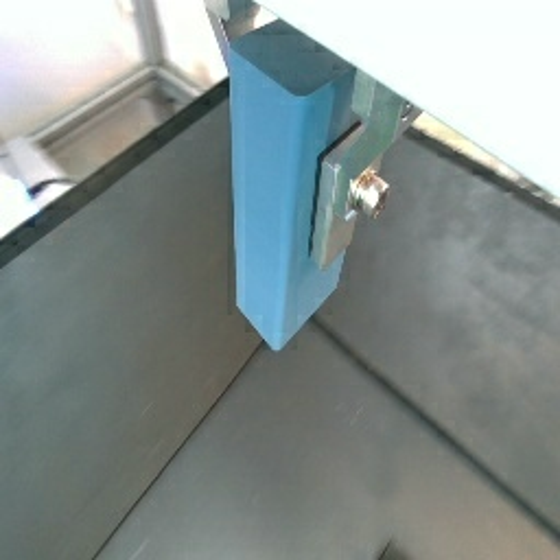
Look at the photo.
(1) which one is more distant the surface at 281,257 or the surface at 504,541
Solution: The surface at 504,541
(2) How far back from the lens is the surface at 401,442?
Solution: Approximately 38.2 centimetres
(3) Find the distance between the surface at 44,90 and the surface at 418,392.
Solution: Approximately 80.2 centimetres
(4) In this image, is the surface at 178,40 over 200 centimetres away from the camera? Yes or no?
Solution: No
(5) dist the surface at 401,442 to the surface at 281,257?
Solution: Approximately 31.7 centimetres
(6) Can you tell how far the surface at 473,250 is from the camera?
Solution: Approximately 36.7 centimetres
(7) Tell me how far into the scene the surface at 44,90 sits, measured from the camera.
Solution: Approximately 69.3 centimetres
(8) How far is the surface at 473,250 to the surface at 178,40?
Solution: Approximately 72.4 centimetres
